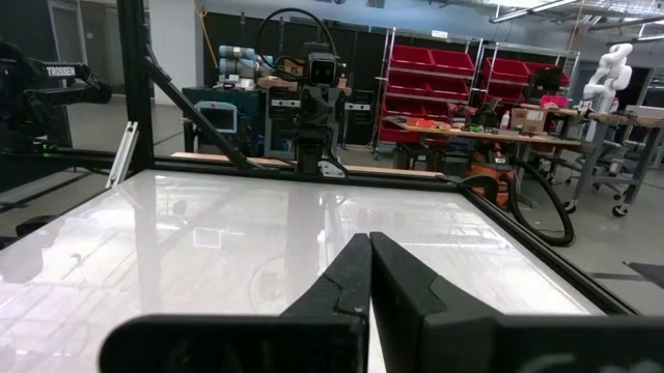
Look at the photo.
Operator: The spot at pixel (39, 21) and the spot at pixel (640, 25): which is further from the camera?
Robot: The spot at pixel (640, 25).
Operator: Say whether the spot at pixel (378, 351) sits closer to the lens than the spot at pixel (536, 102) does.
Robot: Yes.
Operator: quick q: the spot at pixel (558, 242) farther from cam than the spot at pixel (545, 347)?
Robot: Yes.
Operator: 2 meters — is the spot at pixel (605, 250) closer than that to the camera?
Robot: No.
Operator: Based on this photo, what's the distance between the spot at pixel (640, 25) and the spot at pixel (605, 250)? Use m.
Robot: 3.68 meters.
